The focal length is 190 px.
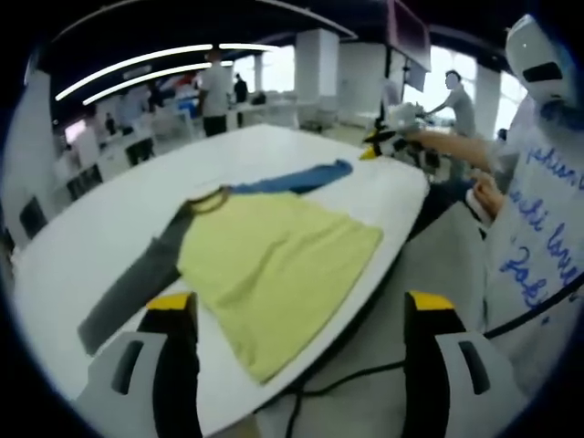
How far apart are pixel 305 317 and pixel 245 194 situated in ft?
1.211

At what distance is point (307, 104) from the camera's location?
10.483ft

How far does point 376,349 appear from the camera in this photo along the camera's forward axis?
0.735ft

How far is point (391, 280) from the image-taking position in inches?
13.03

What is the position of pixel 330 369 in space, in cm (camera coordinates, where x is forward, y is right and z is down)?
(21.0, 4.4, 22.0)

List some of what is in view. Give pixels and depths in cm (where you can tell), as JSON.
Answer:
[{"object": "garment", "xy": [274, 261], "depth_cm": 34.7}, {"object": "white desk", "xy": [99, 228]}, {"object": "person", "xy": [539, 228]}, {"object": "brown collar", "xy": [209, 198], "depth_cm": 49.6}]

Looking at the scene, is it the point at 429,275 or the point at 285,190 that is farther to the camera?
the point at 285,190

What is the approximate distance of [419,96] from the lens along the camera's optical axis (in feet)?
9.126

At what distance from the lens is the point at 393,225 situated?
43.5 cm

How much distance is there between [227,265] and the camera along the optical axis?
0.327 metres

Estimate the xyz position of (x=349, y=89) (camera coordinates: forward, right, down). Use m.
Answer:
(4.004, 1.215, -3.105)

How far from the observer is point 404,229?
1.395 feet

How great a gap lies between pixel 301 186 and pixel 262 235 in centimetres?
20.2

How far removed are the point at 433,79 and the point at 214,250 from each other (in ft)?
14.650

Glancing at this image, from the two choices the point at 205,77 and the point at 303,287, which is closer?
the point at 303,287

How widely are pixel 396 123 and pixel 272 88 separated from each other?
550.6 cm

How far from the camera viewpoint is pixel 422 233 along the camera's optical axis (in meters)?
0.343
